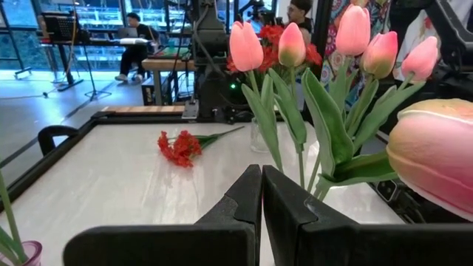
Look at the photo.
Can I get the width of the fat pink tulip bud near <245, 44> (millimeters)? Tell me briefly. Around 29 mm across.
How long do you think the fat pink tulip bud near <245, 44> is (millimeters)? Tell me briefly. About 47 mm.
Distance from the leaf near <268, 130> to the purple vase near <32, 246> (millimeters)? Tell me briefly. About 265 mm, straight-line.
